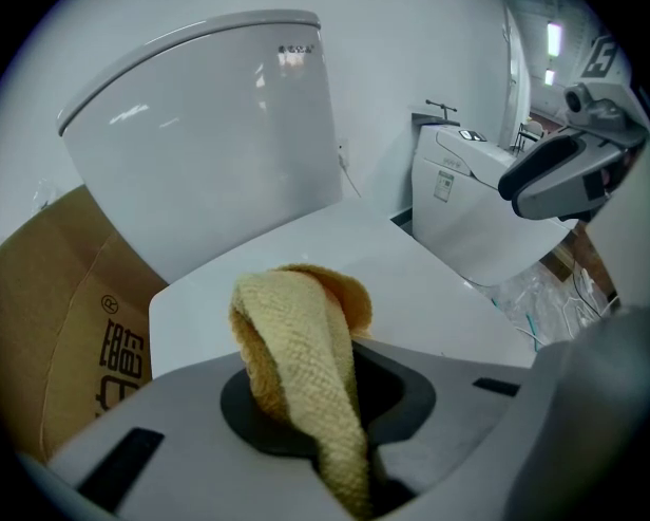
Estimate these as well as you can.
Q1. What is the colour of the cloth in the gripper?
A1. Yellow

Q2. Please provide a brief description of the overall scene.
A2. A gripper holds a yellow cloth in front of a white toilet with its lid closed. A brown cardboard box stands on the left, and part of another robotic device is visible on the right. A second white fixture and some clear plastic wrapping can be seen in the background.

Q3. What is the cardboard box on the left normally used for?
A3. Packing and transporting goods

Q4. From the camera's point of view, which is nearer: the cloth at [303, 348] or the lid at [420, 273]?
A4. the cloth

Q5. For the log: distance between the cloth at [303, 348] and the lid at [420, 273]?
A5. ~0.156 m

Q6. Are the camera and point [262, 260] separated by more than 0.11 m?
A6. yep

